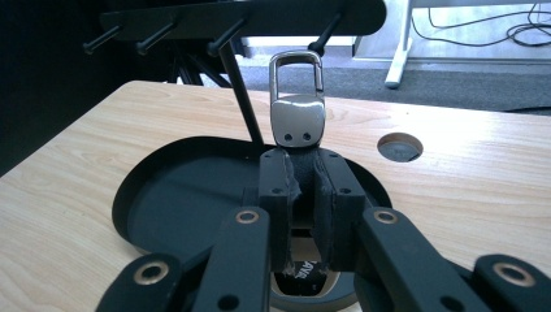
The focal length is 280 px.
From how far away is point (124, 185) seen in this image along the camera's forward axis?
0.331 meters

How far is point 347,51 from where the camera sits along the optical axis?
1.768 meters

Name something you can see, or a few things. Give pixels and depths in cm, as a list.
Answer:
- black hook rack (247,16): 18.9 cm

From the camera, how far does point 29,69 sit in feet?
3.284

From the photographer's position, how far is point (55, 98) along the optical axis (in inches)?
42.87

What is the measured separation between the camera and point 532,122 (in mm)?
322

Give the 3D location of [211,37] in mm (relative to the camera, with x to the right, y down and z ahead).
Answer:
(-48, -91, 213)

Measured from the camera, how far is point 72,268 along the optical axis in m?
0.295

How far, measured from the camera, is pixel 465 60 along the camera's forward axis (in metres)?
1.547

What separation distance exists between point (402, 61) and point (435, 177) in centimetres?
151.4

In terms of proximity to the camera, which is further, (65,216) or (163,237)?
(65,216)

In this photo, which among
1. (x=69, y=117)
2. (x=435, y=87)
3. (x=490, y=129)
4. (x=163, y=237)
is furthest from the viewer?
(x=435, y=87)

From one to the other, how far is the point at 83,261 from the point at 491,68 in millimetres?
1863

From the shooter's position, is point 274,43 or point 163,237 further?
point 274,43

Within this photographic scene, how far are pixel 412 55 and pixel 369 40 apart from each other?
0.328m

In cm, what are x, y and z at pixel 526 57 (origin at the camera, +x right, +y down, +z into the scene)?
(131.8, -51.6, 146.2)

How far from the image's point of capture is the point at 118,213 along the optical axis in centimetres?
31.1

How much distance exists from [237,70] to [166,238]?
189mm
